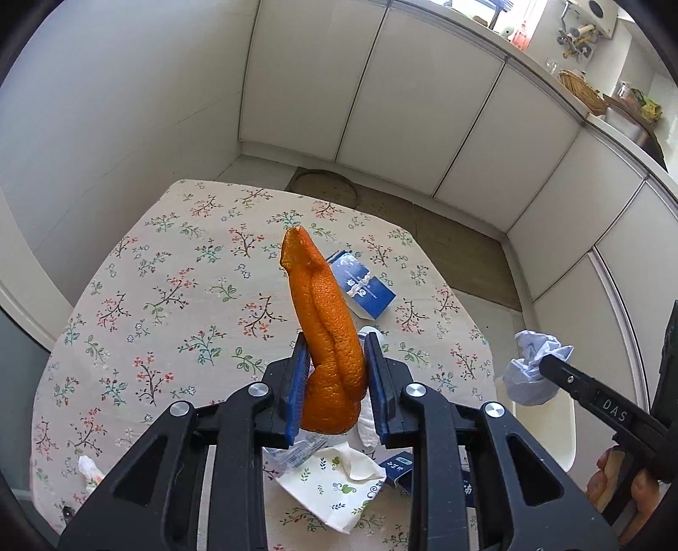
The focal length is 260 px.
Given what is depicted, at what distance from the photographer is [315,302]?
116 mm

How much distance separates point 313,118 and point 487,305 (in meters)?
0.898

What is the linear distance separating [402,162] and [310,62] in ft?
1.619

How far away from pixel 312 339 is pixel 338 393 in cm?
2.6

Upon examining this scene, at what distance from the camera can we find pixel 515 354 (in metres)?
0.716

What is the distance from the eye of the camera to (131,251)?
293 mm

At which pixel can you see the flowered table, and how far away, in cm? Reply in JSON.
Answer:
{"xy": [169, 296], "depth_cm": 27.9}

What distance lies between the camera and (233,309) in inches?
11.61

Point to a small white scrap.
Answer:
[89, 466]

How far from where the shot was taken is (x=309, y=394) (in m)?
0.105

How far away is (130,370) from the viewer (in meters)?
0.210

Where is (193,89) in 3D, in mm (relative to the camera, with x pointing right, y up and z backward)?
(-381, 495, -474)

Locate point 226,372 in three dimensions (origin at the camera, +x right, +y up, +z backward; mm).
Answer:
(-121, -103, -251)

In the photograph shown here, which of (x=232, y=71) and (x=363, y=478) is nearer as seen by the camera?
(x=363, y=478)

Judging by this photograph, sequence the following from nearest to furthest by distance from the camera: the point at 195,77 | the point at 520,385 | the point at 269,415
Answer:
1. the point at 269,415
2. the point at 520,385
3. the point at 195,77

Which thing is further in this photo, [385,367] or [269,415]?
[385,367]

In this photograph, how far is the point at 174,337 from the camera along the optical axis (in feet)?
0.833

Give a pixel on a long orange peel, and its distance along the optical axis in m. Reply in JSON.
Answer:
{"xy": [326, 331], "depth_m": 0.112}

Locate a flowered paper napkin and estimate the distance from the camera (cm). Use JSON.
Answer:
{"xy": [334, 482], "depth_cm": 18.8}

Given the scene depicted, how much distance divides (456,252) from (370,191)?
41.9 centimetres

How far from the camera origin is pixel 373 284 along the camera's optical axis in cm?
34.6
